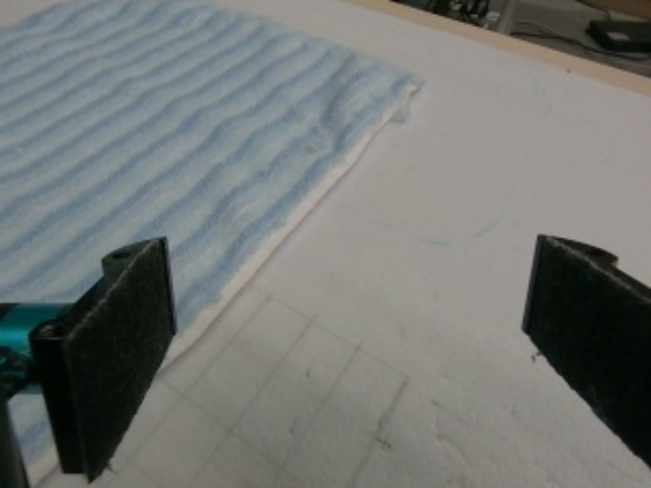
Which is farther away in this picture, the spot at (x=485, y=360) or the spot at (x=94, y=120)?
Answer: Probably the spot at (x=94, y=120).
Is the spot at (x=432, y=297) nearer to the camera than the spot at (x=497, y=423), or the other way round?
Answer: That would be the spot at (x=497, y=423).
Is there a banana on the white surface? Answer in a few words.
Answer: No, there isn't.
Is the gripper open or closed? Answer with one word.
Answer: Open
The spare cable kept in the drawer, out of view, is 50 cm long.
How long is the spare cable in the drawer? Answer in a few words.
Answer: 50 cm
Is the spot at (x=186, y=425) more in the foreground than the towel near (x=106, y=131)?
Answer: Yes.
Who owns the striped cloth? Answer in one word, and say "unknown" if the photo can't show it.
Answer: Unknown
